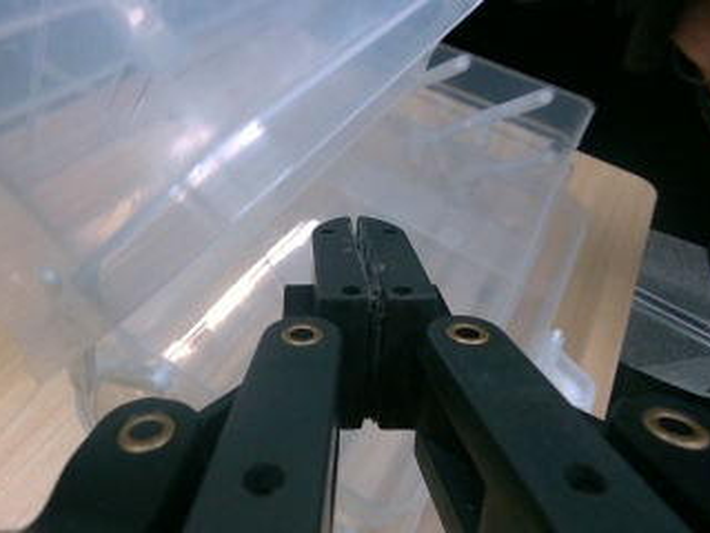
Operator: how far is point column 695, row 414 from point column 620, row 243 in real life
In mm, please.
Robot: 495
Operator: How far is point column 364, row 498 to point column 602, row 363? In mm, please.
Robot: 230
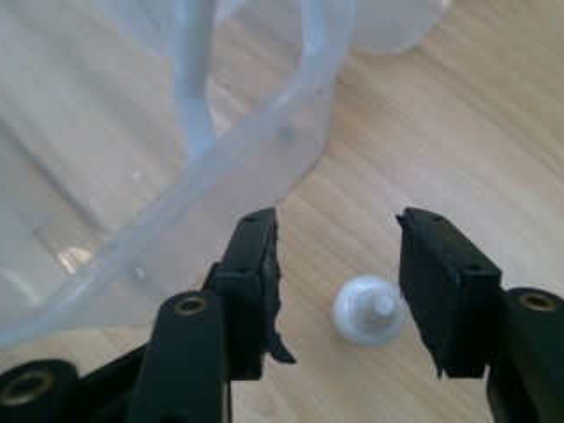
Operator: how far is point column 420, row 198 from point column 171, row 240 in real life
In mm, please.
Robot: 149
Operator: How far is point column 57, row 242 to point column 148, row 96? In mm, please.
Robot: 107
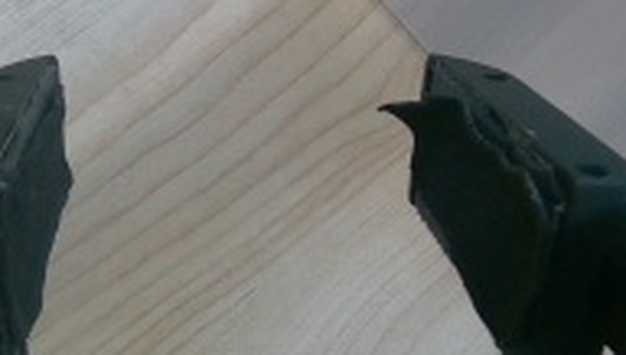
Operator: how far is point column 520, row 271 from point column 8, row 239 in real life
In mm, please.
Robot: 59
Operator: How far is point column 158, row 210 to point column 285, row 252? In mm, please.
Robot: 37
